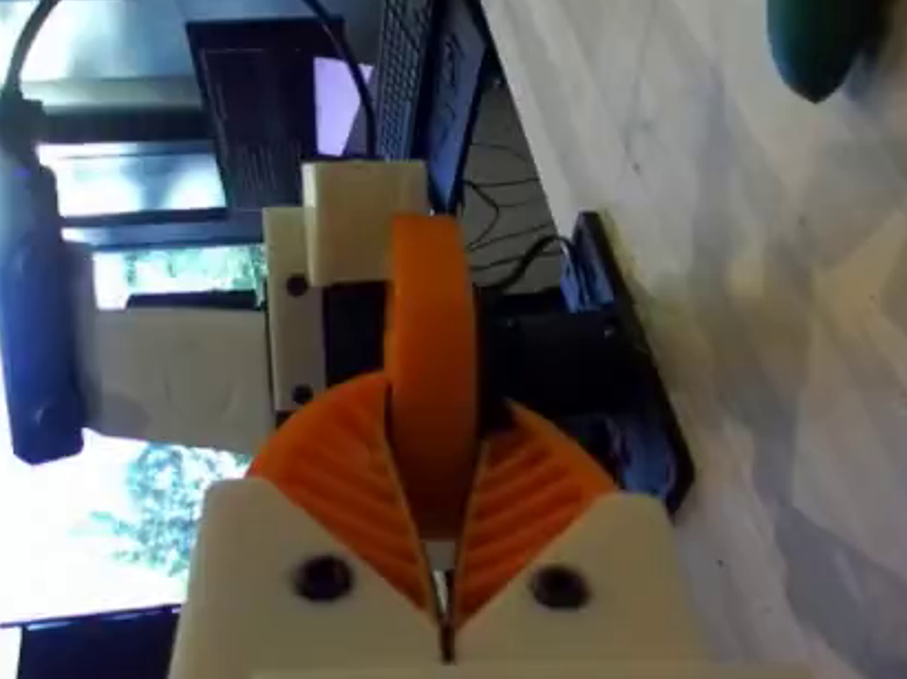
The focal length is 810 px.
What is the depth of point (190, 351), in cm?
32.1
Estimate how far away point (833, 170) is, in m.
0.279
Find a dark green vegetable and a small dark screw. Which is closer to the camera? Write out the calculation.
Dark green vegetable: pixel (824, 9), depth ≈ 24.4 cm
Small dark screw: pixel (323, 583), depth ≈ 14.3 cm
Compare the depths: 14.3 < 24.4
Closer to the camera: small dark screw
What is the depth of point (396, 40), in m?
1.114
